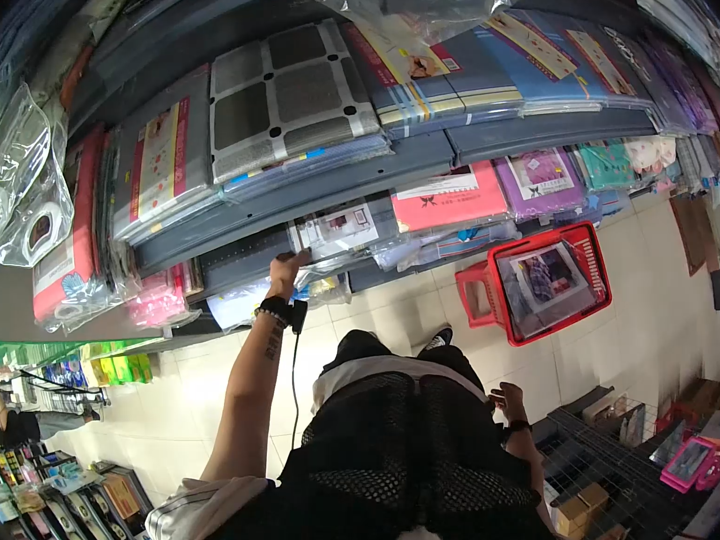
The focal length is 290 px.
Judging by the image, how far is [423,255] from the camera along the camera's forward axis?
4.337 ft

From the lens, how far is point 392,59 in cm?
36.9

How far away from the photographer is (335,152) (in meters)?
0.369

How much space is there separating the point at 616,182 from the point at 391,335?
125.8 centimetres

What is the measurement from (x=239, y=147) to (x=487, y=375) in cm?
162.2

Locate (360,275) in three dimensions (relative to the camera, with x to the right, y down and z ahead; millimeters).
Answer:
(3, 27, 1474)

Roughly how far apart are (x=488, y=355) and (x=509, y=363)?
0.507ft

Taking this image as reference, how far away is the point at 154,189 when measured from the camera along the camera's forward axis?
0.355 metres

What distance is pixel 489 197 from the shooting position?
629 millimetres

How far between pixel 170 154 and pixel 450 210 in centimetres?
58.5

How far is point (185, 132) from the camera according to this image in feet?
1.175

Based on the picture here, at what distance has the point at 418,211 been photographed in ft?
2.105

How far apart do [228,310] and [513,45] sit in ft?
4.077

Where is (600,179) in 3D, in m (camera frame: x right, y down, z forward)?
(0.744, -0.278, 0.621)

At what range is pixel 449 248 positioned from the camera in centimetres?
133.8

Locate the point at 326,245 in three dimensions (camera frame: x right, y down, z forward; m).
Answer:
(-0.082, -0.060, 0.702)

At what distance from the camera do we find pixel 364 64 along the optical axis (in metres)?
0.360

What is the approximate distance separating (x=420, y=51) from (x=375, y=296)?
4.064 ft
